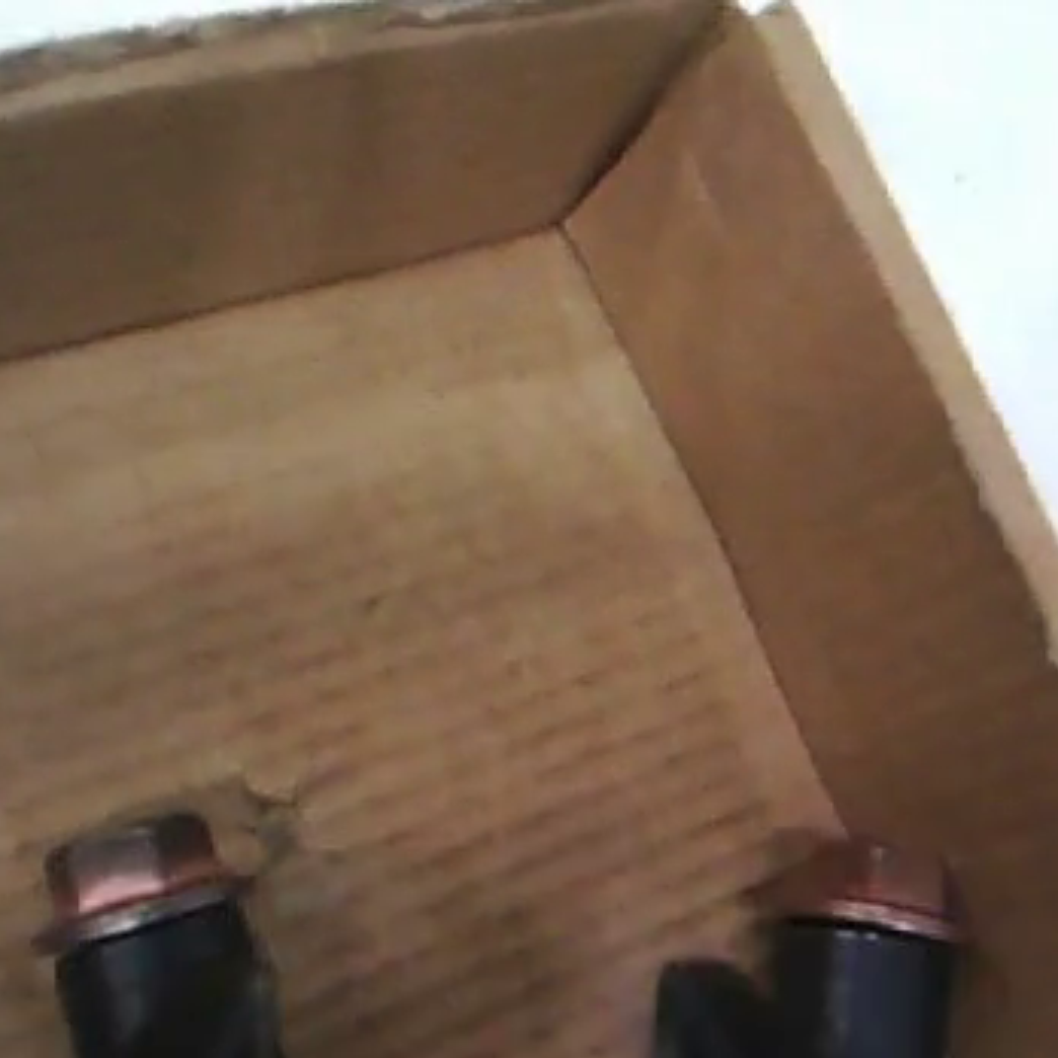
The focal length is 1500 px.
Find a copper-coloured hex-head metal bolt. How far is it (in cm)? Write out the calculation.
Pixel: (123, 874)
Opposite edges: (54, 899), (215, 845)
Apparent size = √((215 - 54)² + (899 - 845)²) = 170 px
True size ≈ 1.5 cm
Distance from the camera = focal length × true size / apparent size = 1500 × 1.5 / 170 = 13.2 cm
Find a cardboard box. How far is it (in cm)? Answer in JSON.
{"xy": [439, 427], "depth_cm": 16.9}
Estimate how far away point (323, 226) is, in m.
0.156
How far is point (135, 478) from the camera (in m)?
0.157
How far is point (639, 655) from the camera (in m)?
0.170
